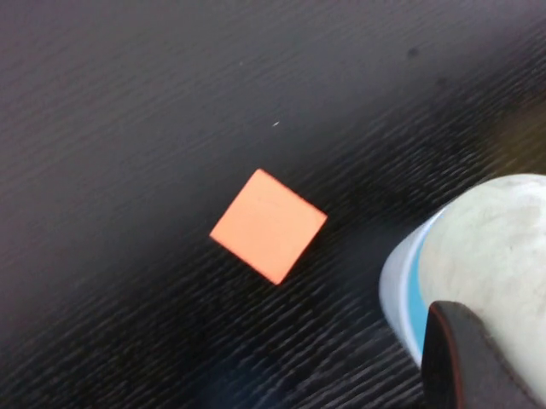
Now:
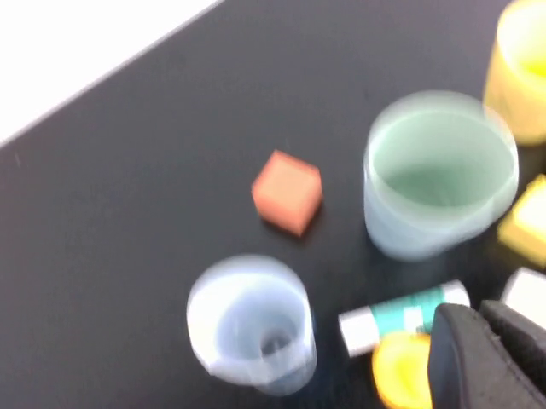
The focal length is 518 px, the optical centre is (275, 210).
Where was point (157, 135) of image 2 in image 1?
[65, 64]
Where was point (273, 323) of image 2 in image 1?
out of view
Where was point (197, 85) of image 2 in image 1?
out of view
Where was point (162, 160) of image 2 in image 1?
[70, 113]
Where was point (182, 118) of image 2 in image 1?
[107, 39]
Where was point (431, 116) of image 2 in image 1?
out of view
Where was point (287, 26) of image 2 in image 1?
out of view
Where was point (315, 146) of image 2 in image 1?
[313, 125]
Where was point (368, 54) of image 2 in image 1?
out of view
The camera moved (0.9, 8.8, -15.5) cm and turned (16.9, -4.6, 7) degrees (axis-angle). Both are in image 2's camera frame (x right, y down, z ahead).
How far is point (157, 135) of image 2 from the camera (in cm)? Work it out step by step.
Same point in image 1: (65, 64)
Lens distortion: small
Without the rotation = (65, 64) rotated by (-16.9, 4.6, -7) degrees = (112, 244)
Parallax in y = 244 - 135 = 109 px
Pixels from centre = 244 - 210 = 34 px
Depth = (focal length * move down - pixels from centre * move ahead) / parallax = (518 * 8.8 - 34 * (-15.5)) / 109 = (4558.4 - (-527)) / 109 = 5085.4 / 109 = 46.7 cm
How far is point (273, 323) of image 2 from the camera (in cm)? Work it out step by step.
Same point in image 1: out of view, so can't triangulate
Depth ≈ 32.6 cm
